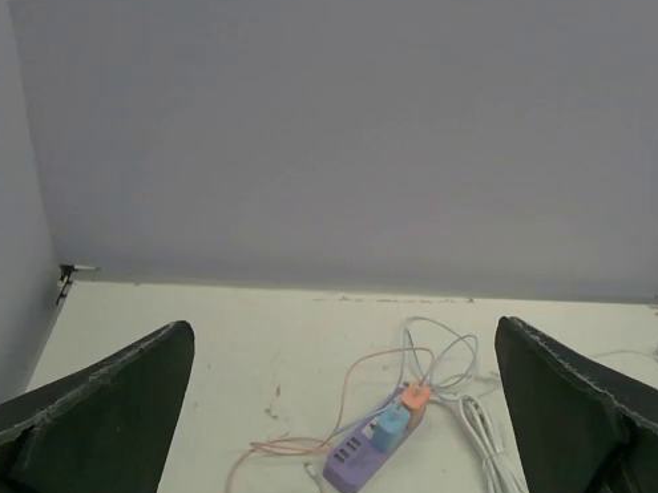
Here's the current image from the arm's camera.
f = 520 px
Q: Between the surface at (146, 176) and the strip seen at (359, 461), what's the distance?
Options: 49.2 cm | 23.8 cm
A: 49.2 cm
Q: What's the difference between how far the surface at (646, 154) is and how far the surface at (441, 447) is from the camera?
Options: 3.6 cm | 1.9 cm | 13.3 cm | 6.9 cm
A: 13.3 cm
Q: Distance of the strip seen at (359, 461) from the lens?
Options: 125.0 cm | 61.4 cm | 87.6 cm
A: 61.4 cm
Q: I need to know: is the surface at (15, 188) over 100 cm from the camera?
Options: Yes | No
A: No
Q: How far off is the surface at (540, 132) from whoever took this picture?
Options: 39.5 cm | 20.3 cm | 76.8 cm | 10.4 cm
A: 76.8 cm
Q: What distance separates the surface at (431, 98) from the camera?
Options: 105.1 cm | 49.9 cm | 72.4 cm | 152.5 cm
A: 72.4 cm
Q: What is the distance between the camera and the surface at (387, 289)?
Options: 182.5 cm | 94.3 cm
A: 94.3 cm
